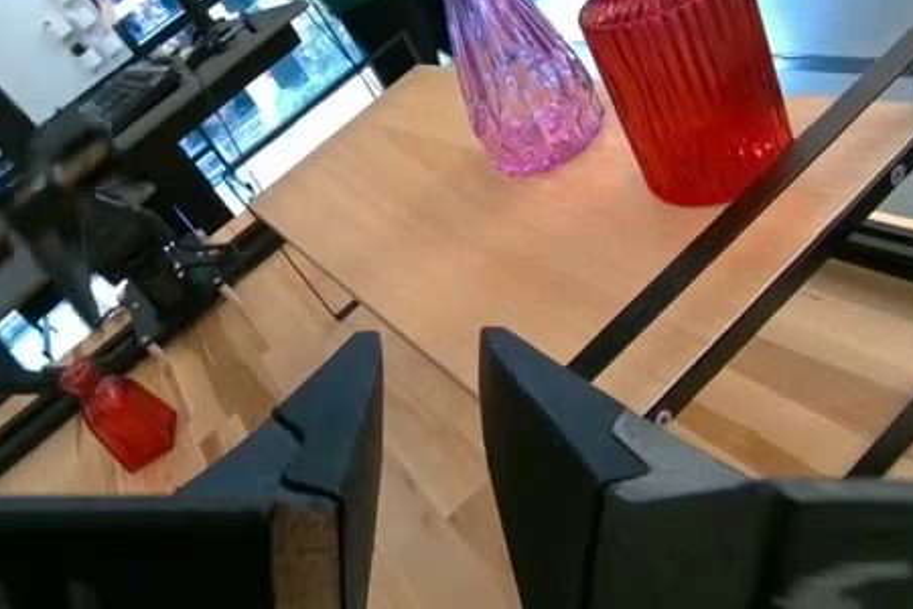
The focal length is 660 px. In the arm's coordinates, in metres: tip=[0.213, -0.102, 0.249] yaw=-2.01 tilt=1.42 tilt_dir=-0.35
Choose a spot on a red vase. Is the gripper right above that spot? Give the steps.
Red vase: at (672, 29)
Where the gripper would land: below the picture
Offset right in the picture ≈ 0.092 m
Offset up in the picture ≈ 0.149 m
Picture right, in the arm's axes = (cos(yaw), sin(yaw)) = (cos(-2.01), sin(-2.01)) = (-0.425, -0.905)
Picture up, in the arm's axes = (-sin(yaw), cos(yaw)) = (0.905, -0.425)
Move = offset right × picture right + offset up × picture up = 0.092 × (-0.425, -0.905) + 0.149 × (0.905, -0.425) = (0.096, -0.147) m
New position = tip + move = (0.213, -0.102) + (0.096, -0.147) = (0.309, -0.249) m
Length of the move = √(0.096² + (-0.147)²) = 0.176 m
Lined up (within 0.02 m)? 0.176 ≥ 0.02, so no
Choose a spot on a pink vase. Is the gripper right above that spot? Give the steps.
Pink vase: at (524, 80)
Where the gripper would land: below the picture
Offset right in the picture ≈ 0.045 m
Offset up in the picture ≈ 0.248 m
Picture right, in the arm's axes = (cos(yaw), sin(yaw)) = (cos(-2.01), sin(-2.01)) = (-0.425, -0.905)
Picture up, in the arm's axes = (-sin(yaw), cos(yaw)) = (0.905, -0.425)
Move = offset right × picture right + offset up × picture up = 0.045 × (-0.425, -0.905) + 0.248 × (0.905, -0.425) = (0.205, -0.146) m
New position = tip + move = (0.213, -0.102) + (0.205, -0.146) = (0.418, -0.248) m
Length of the move = √(0.205² + (-0.146)²) = 0.252 m
Lined up (within 0.02 m)? 0.252 ≥ 0.02, so no
